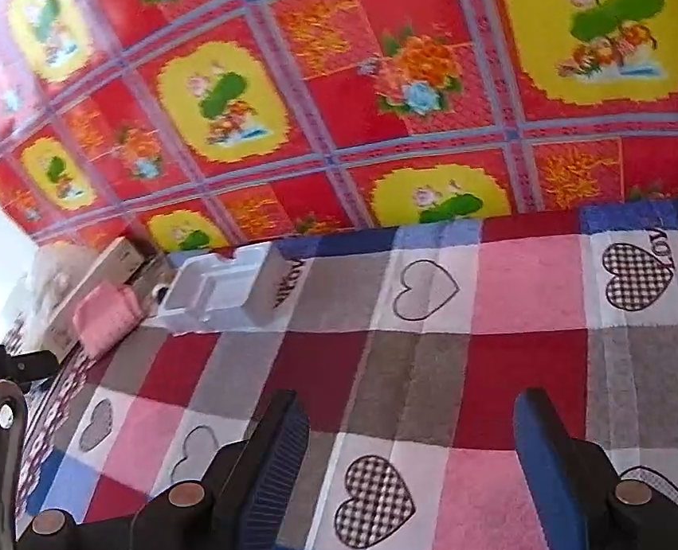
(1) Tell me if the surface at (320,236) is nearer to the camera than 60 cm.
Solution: yes
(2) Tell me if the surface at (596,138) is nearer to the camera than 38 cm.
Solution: yes
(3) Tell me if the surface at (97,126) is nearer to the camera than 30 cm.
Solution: no
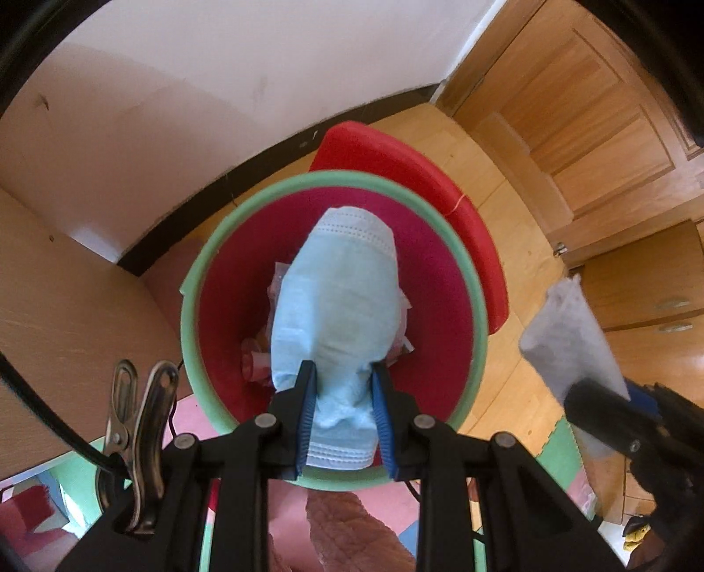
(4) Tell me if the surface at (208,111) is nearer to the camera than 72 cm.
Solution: yes
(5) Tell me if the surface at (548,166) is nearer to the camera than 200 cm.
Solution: yes
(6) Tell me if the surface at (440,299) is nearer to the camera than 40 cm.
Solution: yes
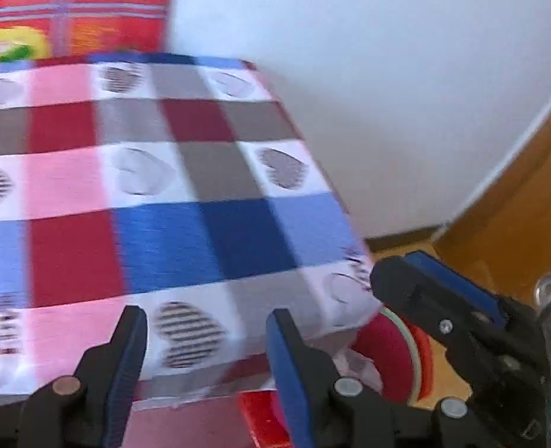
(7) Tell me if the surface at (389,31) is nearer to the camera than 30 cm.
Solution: no
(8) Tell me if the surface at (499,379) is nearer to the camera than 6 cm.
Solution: no
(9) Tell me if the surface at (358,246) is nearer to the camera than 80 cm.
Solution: yes
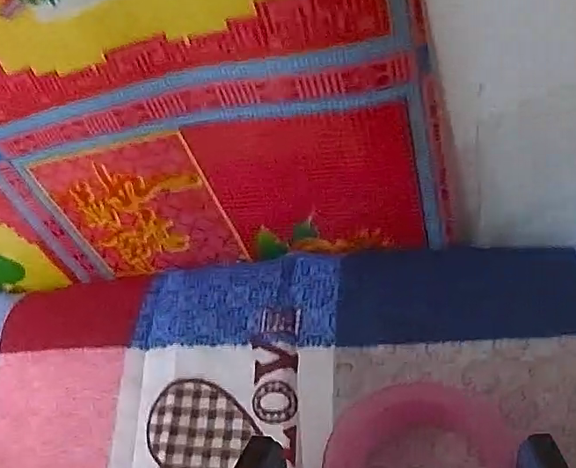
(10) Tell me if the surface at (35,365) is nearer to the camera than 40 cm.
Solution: yes
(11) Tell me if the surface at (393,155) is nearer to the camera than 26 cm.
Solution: yes
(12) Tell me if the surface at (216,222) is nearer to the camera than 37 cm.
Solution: yes
